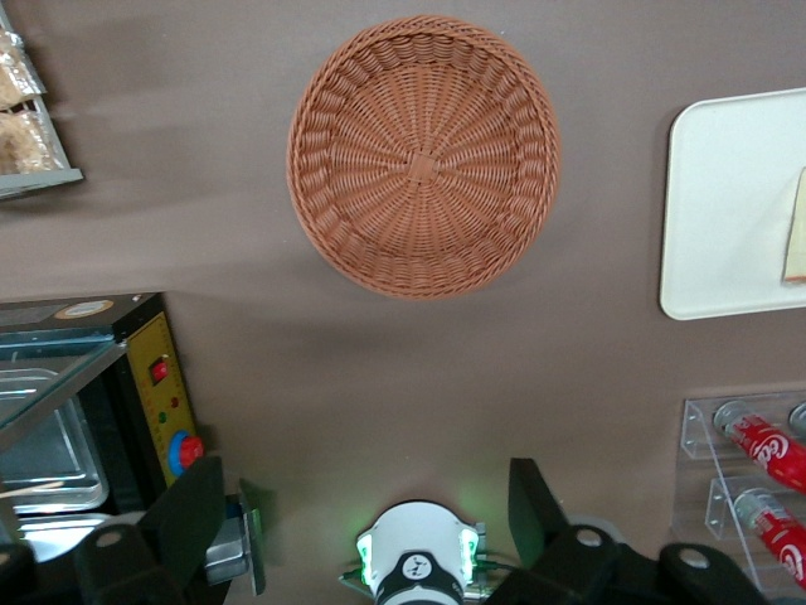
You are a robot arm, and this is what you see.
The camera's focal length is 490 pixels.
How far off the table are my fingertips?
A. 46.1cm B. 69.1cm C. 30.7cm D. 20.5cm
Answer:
A. 46.1cm
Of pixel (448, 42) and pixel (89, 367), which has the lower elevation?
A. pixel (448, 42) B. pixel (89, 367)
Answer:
A. pixel (448, 42)
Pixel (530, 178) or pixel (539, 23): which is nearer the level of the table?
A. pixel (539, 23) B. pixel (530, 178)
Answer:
A. pixel (539, 23)
